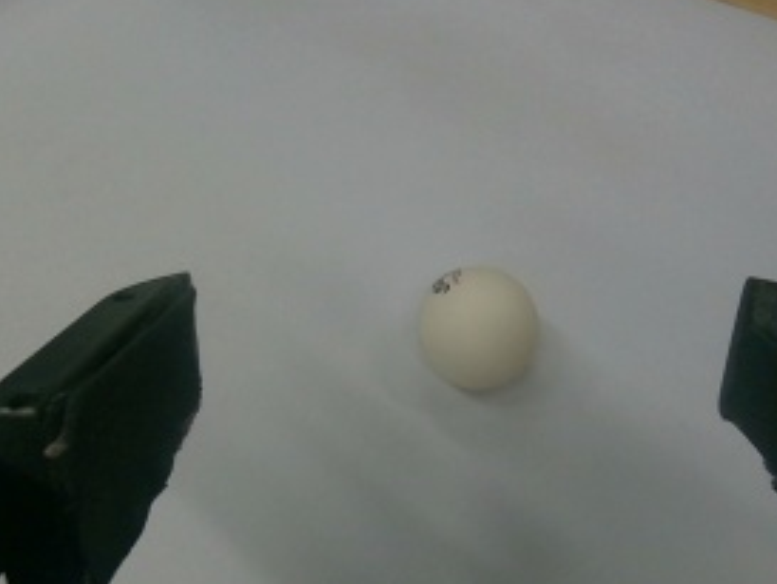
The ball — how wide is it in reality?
3.8 centimeters
